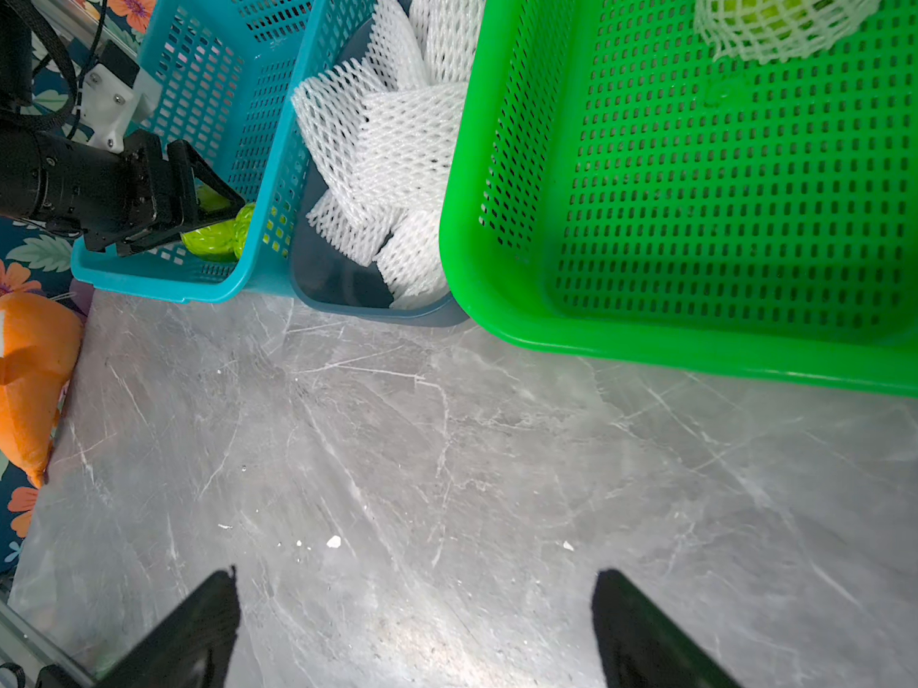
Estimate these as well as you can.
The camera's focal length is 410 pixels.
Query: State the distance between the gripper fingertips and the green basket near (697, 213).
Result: Distance is 27.8 centimetres.
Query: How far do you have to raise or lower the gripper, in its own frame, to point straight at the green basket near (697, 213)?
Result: Shift 4.9 centimetres up.
